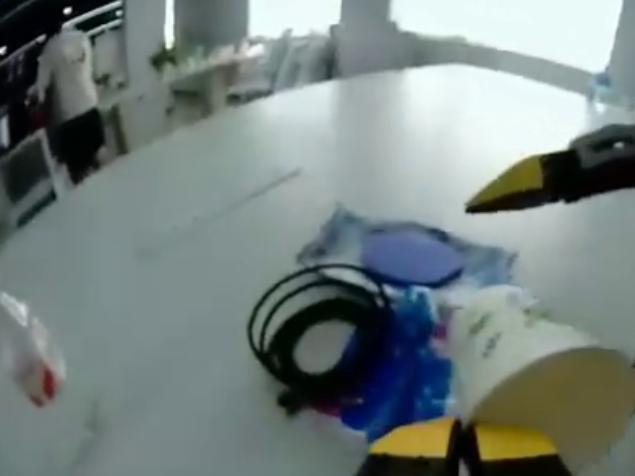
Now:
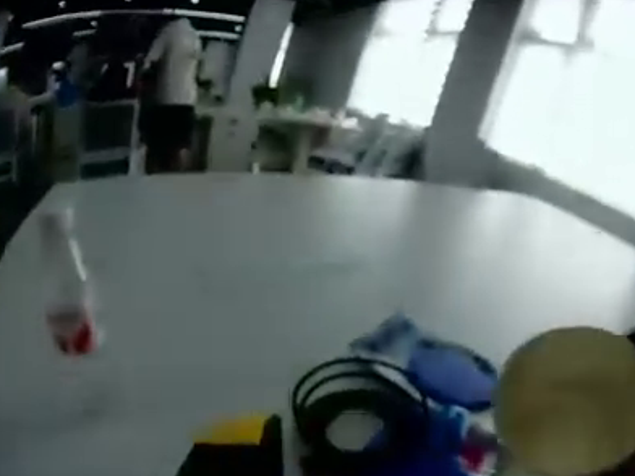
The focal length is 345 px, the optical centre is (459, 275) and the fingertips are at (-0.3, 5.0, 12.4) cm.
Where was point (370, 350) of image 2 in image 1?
[317, 256]
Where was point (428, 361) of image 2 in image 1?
[380, 248]
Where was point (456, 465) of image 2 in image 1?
[433, 351]
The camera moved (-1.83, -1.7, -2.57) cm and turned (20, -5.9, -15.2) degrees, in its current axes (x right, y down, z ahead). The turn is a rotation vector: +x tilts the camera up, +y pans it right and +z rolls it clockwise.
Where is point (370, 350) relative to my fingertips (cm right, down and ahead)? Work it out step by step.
Match in image 1: (317, 256)
Lens distortion: too large to triangulate
Estimated depth: about 36.3 cm
Right of the camera: about -9.8 cm
Down from the camera: about 8.2 cm
From the fingertips = (right, down, depth) - fingertips = (-9.8, 8.2, 36.3) - (-0.3, 5.0, 12.4) = (-9.5, 3.2, 23.9) cm
If I closed now, would that point be between the fingertips? no
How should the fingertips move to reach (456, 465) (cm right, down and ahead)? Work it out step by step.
Match in image 1: (433, 351)
Lens distortion: large, but it mostly cancels out here
Without the rotation = (433, 351) rotated by (-20, 5.9, 15.2) degrees = (428, 485)
Shift in x = 428 - 456 = -28 px
Pixels from centre = 428 - 459 = -31 px
Depth = (focal length * move right - pixels from centre * move ahead) / shift = (345 * (-1.83) - (-31) * (-2.57)) / (-28) = (-631.35 - 79.67) / (-28) = -711.02 / (-28) = 25.4 cm
Right of the camera: about -0.3 cm
Down from the camera: about 15.7 cm
From the fingertips = (right, down, depth) - fingertips = (-0.3, 15.7, 25.4) - (-0.3, 5.0, 12.4) = (0.0, 10.7, 13.0) cm
If I closed now, would that point be between the fingertips? no
